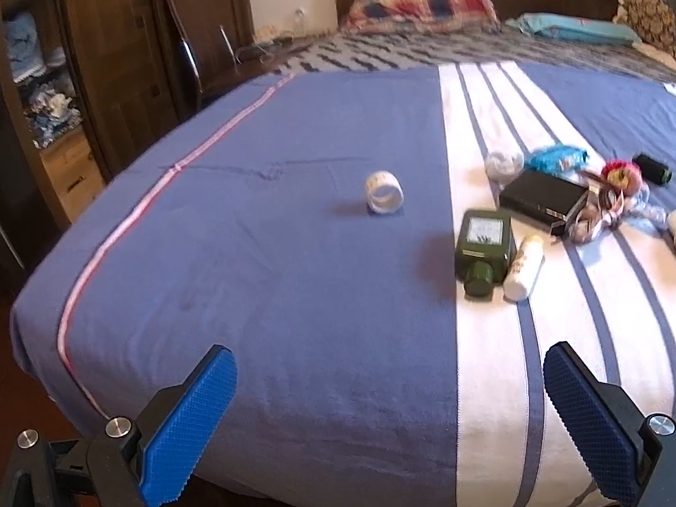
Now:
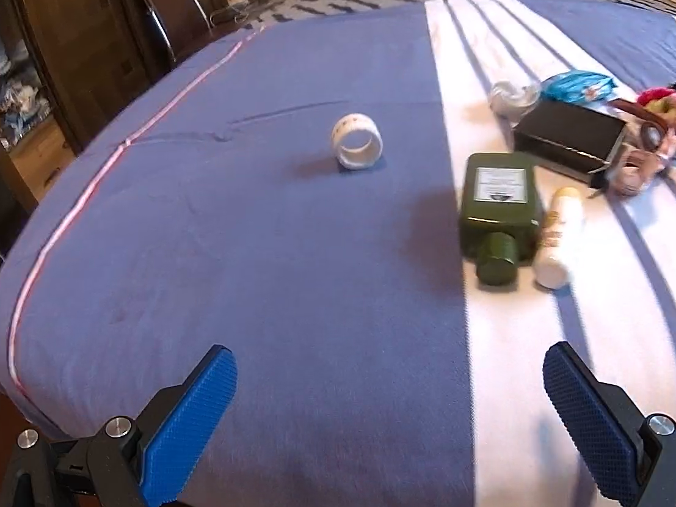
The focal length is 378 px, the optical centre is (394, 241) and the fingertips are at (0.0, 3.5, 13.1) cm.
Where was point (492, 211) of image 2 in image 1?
[478, 248]
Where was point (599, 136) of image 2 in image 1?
[564, 199]
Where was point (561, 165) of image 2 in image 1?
[532, 219]
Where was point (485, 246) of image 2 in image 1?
[471, 270]
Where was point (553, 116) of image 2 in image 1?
[531, 183]
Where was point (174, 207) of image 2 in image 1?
[229, 227]
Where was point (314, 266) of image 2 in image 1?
[351, 279]
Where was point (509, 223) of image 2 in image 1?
[489, 256]
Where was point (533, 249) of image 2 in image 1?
[505, 275]
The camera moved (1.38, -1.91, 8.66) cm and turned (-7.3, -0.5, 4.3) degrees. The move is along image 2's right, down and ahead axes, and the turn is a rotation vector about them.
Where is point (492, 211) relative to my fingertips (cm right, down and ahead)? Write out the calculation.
Match in image 1: (478, 248)
Lens distortion: small
Without the rotation = (478, 248) rotated by (7.3, 0.5, -4.3) degrees = (481, 193)
Parallax in y = 193 - 211 = -18 px
Pixels from centre = 193 - 241 = -48 px
Depth = (focal length × move down - pixels from centre × move ahead) / parallax = (378 × (-1.91) - (-48) × 8.66) / (-18) = (-721.98 - (-415.68)) / (-18) = -306.3 / (-18) = 17.0 cm
Right of the camera = (x - centre x) × depth / focal length = (492 - 394) × 17.0 / 378 = 4.4 cm
Down from the camera = (y - centre y) × depth / focal length = (211 - 241) × 17.0 / 378 = -1.3 cm
From the fingertips = (right, down, depth) - fingertips = (4.4, -1.3, 17.0) - (0.0, 3.5, 13.1) = (4.4, -4.8, 3.9) cm
Is that point where the fingertips would close? no
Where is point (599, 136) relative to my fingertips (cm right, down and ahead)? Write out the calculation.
Match in image 1: (564, 199)
Lens distortion: too large to triangulate
Depth by eye ≈ 22.2 cm
Right of the camera ≈ 14.0 cm
Down from the camera ≈ -7.2 cm
From the fingertips = (right, down, depth) - fingertips = (14.0, -7.2, 22.2) - (0.0, 3.5, 13.1) = (14.0, -10.7, 9.1) cm
Is that point where the fingertips would close? no
